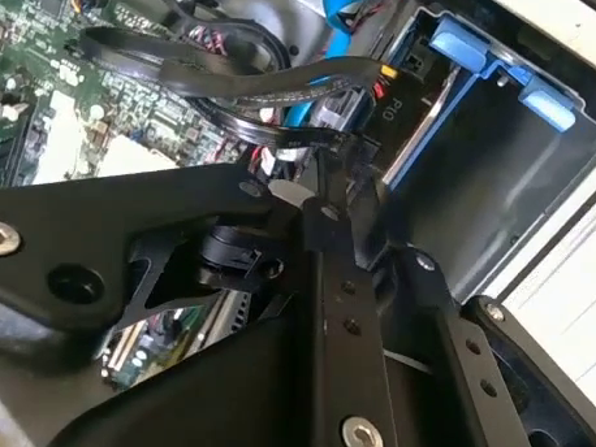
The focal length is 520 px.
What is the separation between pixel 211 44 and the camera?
0.937 ft

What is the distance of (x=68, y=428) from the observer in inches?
2.56

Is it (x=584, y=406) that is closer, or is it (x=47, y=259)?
(x=47, y=259)

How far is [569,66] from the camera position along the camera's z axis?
0.140 meters

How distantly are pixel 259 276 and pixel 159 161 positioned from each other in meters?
0.229

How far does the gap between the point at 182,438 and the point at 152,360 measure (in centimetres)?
35.4

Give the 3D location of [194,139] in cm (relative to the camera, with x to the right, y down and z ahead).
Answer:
(-6.3, -5.1, 31.8)

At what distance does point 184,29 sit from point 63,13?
0.075 metres

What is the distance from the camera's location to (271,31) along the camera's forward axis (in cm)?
29.1

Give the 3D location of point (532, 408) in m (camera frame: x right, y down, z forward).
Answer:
(0.048, 0.038, 0.104)

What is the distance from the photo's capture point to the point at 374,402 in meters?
0.076

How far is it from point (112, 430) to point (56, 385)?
0.013 metres

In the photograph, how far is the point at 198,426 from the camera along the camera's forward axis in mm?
70

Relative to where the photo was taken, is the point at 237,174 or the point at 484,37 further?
the point at 484,37

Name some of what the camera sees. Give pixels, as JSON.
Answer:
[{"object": "black wire connector", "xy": [350, 113]}]

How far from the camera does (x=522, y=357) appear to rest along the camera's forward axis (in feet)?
0.355

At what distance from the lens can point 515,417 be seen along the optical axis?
8.4 centimetres

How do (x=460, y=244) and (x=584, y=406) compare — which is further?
(x=460, y=244)
